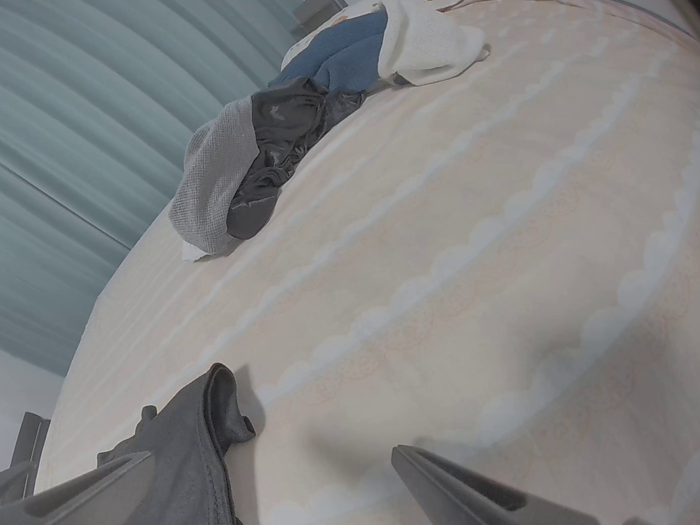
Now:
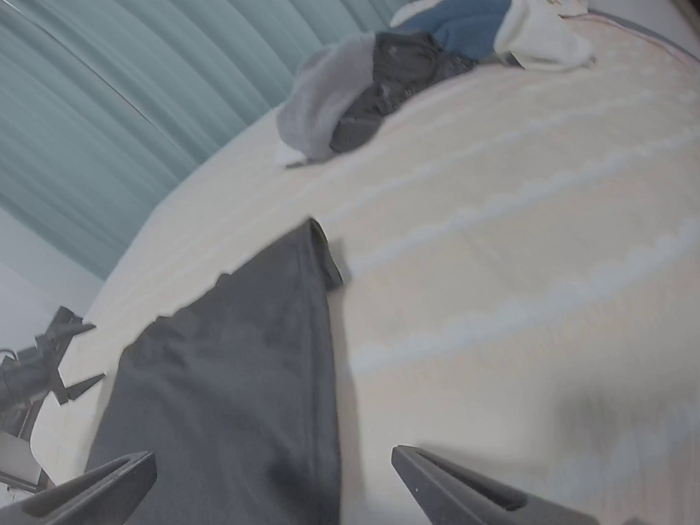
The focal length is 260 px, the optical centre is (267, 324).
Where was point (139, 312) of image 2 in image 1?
[87, 438]
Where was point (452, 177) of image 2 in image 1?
[353, 263]
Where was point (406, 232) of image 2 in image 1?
[311, 352]
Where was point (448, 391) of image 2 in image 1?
out of view
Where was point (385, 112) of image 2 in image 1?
[280, 182]
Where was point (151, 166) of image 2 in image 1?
[86, 257]
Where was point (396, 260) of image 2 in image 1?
[304, 394]
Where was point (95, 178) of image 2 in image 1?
[34, 278]
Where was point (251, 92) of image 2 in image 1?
[166, 164]
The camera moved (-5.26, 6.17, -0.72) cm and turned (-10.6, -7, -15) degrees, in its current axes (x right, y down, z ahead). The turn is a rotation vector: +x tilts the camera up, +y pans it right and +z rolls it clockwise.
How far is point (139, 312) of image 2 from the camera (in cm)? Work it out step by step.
Same point in image 1: (87, 438)
Lens distortion: too large to triangulate
Estimated depth ≈ 45.6 cm
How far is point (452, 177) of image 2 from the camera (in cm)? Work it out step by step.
Same point in image 1: (353, 263)
Lens distortion: too large to triangulate
Estimated depth ≈ 15.7 cm
